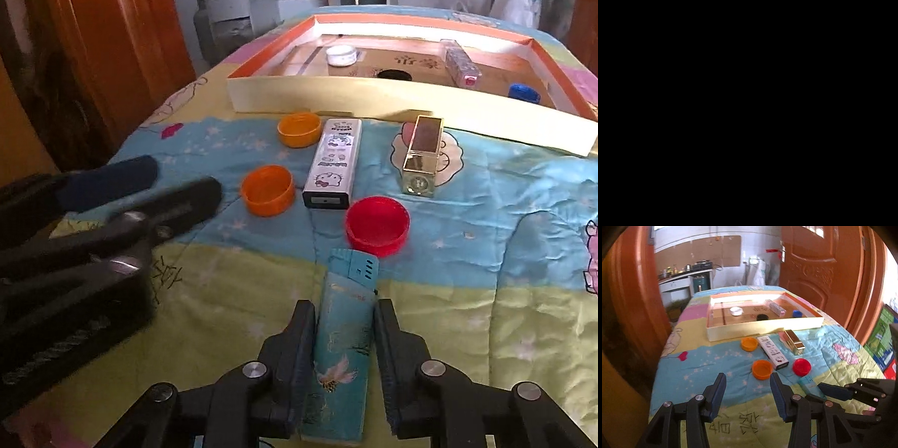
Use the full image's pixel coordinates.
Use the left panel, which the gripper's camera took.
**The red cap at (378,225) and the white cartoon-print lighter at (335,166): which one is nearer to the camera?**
Of the red cap at (378,225) and the white cartoon-print lighter at (335,166), nearest the camera position is the red cap.

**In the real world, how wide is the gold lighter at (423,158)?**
The gold lighter at (423,158) is approximately 18 mm in width.

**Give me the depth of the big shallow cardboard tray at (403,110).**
The depth of the big shallow cardboard tray at (403,110) is 211 mm.

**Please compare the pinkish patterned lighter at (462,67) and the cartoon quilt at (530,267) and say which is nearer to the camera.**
The nearer to the camera, of the pinkish patterned lighter at (462,67) and the cartoon quilt at (530,267), is the cartoon quilt.

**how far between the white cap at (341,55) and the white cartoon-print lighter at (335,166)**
The Euclidean distance from the white cap at (341,55) to the white cartoon-print lighter at (335,166) measures 163 mm.

